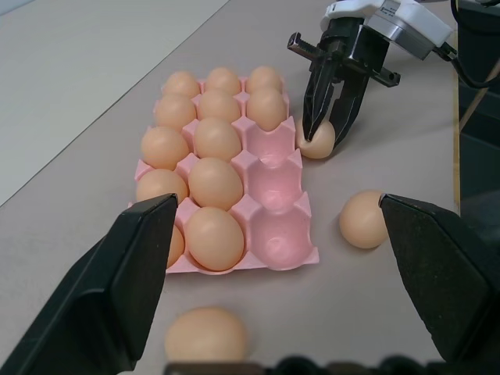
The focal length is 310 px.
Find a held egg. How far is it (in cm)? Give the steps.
Position in the image: (319, 141)
Edges: (296, 139), (334, 139)
Apparent size = 334 - 296 = 38 px
True size ≈ 3.3 cm
Distance = focal length × true size / apparent size = 310 × 3.3 / 38 = 26.9 cm
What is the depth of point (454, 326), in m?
0.069
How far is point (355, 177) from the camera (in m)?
0.273
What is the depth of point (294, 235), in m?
0.228
